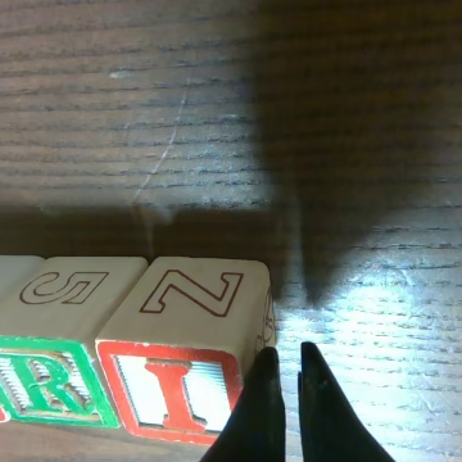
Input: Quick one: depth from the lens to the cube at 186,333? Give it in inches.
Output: Its depth is about 3.2 inches.
